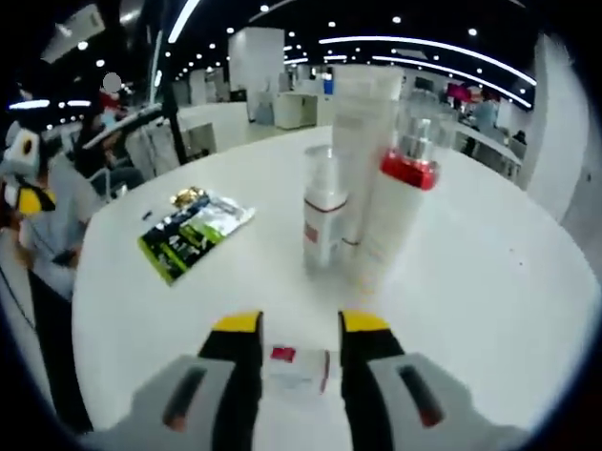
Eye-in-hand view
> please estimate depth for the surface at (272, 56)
116.2 in
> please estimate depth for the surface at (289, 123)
127.5 in
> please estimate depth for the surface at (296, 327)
6.3 in
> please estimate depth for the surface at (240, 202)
12.2 in
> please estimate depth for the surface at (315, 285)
7.6 in
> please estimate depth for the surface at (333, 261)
7.8 in
